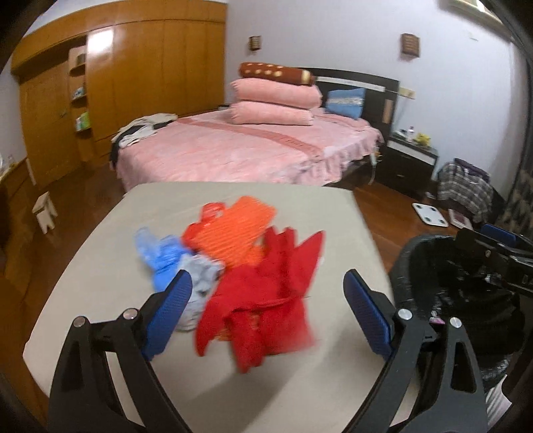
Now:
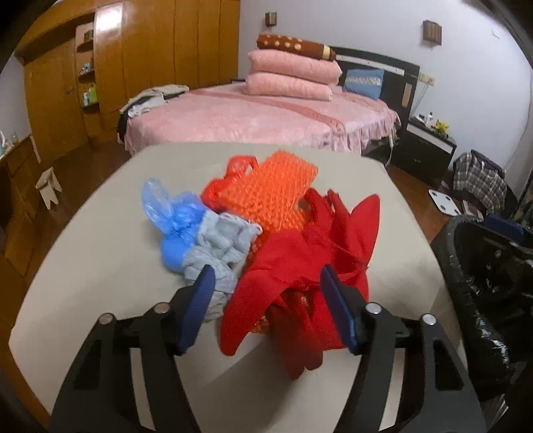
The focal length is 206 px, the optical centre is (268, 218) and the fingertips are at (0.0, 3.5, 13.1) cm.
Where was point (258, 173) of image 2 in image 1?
[224, 219]
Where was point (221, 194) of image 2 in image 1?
[193, 240]
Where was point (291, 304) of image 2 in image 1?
[243, 320]
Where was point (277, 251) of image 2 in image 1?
[232, 283]
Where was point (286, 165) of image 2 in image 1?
[247, 210]
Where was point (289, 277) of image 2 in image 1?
[240, 301]
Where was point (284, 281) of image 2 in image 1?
[236, 304]
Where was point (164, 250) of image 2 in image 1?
[155, 282]
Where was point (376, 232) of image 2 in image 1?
[315, 264]
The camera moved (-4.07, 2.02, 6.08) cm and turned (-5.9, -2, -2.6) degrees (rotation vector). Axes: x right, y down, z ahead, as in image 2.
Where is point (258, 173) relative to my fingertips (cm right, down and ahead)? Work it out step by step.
Match in image 1: (224, 219)
Lens distortion: small
Without the rotation = (224, 219) rotated by (5.9, 2, 2.6) degrees = (232, 196)
Parallax in x = 232 − 258 = -26 px
Pixels from centre = 232 − 268 = -36 px
Depth = (focal length × move right − pixels from centre × move ahead) ÷ parallax = (206 × (-4.07) − (-36) × 6.08) ÷ (-26) = (-838.42 − (-218.88)) ÷ (-26) = -619.54 ÷ (-26) = 23.8 cm
Right of the camera ≈ -1.2 cm
Down from the camera ≈ -5.4 cm
Offset = (right, down, depth) − fingertips = (-1.2, -5.4, 23.8) − (0.0, 3.5, 13.1) = (-1.2, -8.9, 10.7) cm
If I closed now, would that point be between the fingertips? no
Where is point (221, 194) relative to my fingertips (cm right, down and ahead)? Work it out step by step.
Match in image 1: (193, 240)
Lens distortion: too large to triangulate
Depth by eye ≈ 20.1 cm
Right of the camera ≈ -4.7 cm
Down from the camera ≈ -2.5 cm
Offset = (right, down, depth) − fingertips = (-4.7, -2.5, 20.1) − (0.0, 3.5, 13.1) = (-4.7, -6.0, 7.0) cm
If I closed now, would that point be between the fingertips? no
